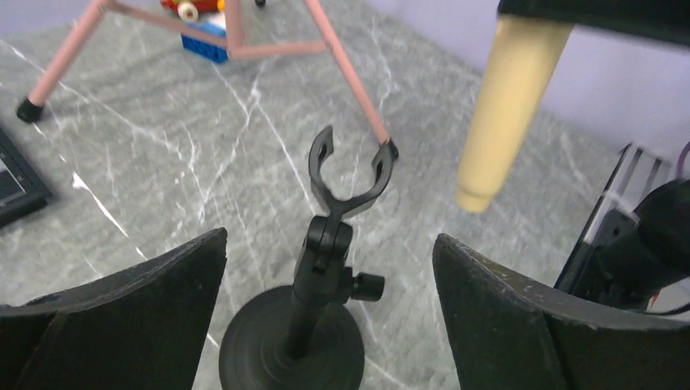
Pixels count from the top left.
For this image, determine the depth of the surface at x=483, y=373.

Around 4 in

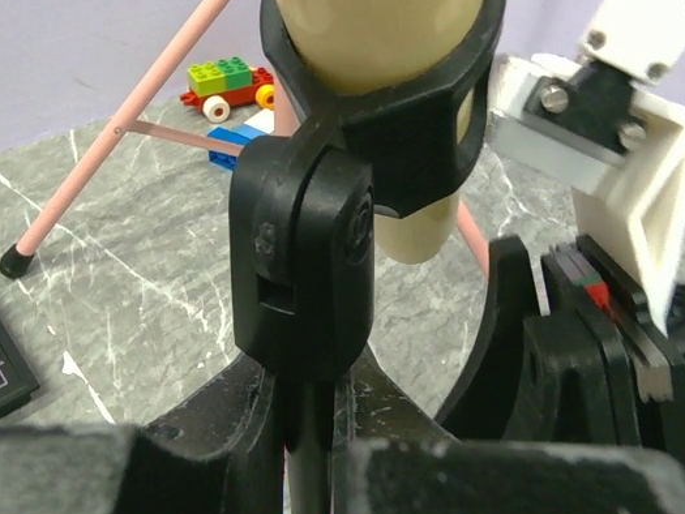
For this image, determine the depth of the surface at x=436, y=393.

Around 16 in

